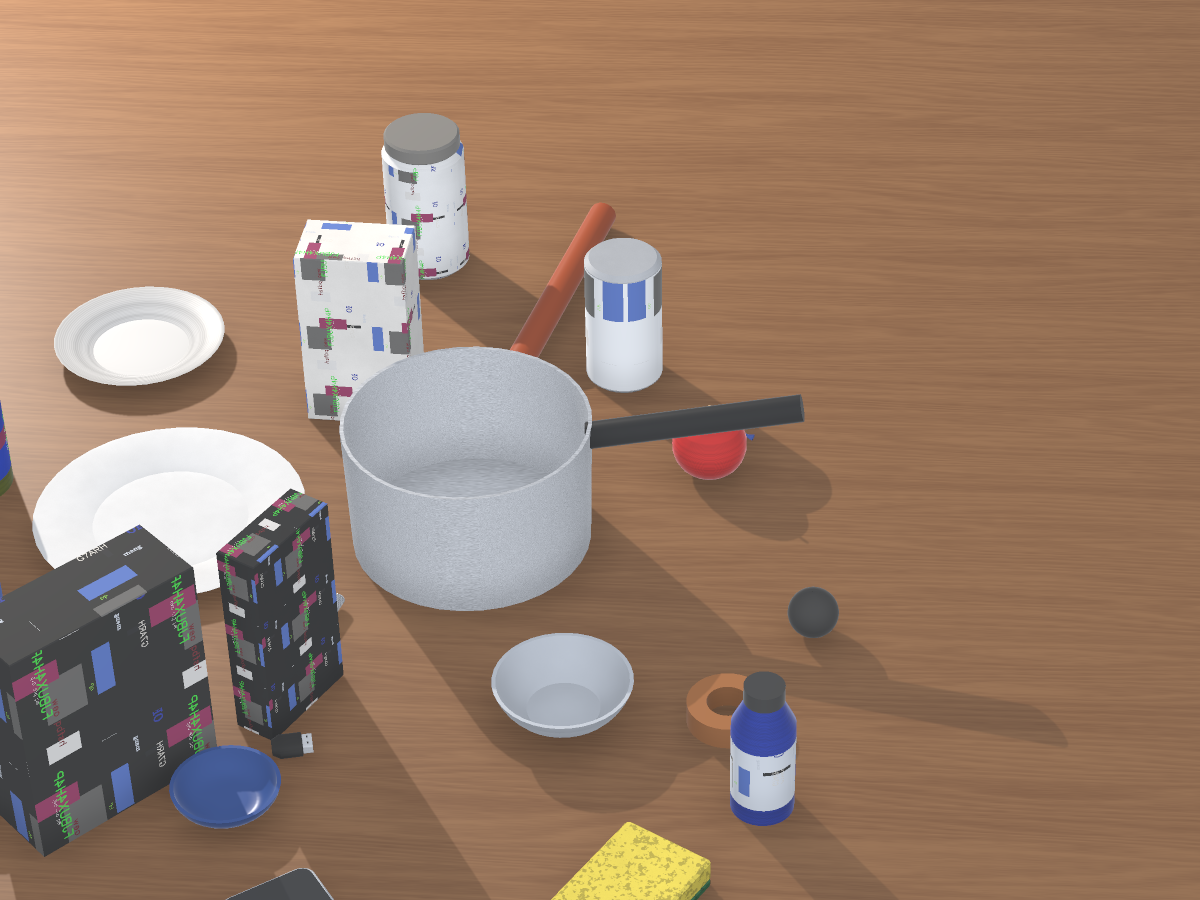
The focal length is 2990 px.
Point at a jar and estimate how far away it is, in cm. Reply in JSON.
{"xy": [428, 189], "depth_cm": 265.4}
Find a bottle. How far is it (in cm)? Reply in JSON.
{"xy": [763, 752], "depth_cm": 211.8}
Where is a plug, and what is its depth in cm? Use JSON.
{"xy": [291, 745], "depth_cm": 222.1}
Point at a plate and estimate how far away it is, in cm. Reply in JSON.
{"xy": [162, 495], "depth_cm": 247.2}
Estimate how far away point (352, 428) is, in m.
2.398
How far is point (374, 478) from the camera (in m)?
2.306
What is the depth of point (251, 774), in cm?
220.4
